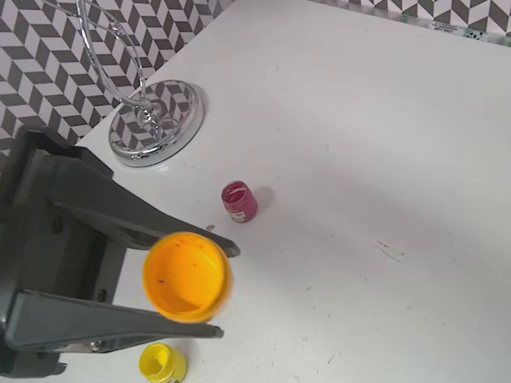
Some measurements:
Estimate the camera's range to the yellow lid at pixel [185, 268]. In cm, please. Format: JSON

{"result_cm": 15.5}

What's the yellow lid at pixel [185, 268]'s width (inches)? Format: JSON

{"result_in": 1.3}

